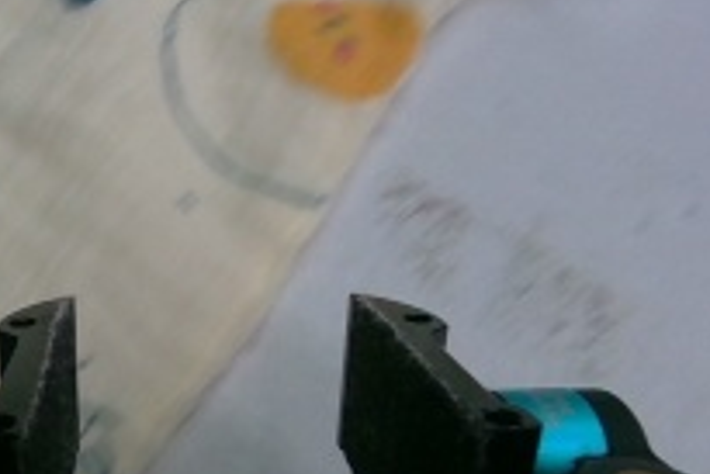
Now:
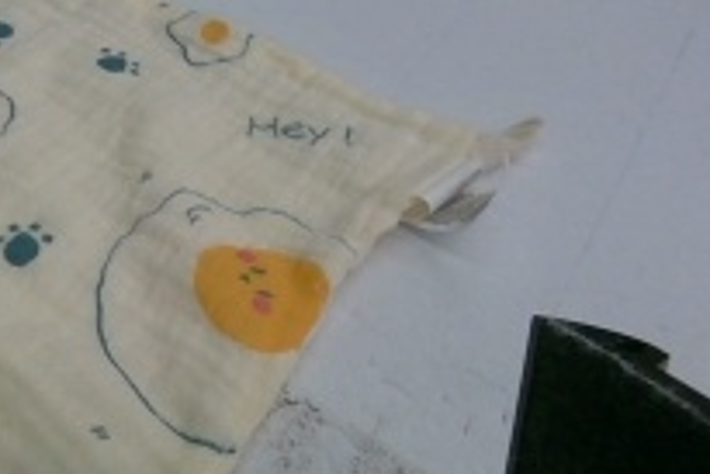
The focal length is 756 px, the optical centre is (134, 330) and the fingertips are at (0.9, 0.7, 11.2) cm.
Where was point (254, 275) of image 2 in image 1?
[334, 25]
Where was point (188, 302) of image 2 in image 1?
[261, 59]
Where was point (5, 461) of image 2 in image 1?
[104, 244]
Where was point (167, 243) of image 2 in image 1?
[235, 2]
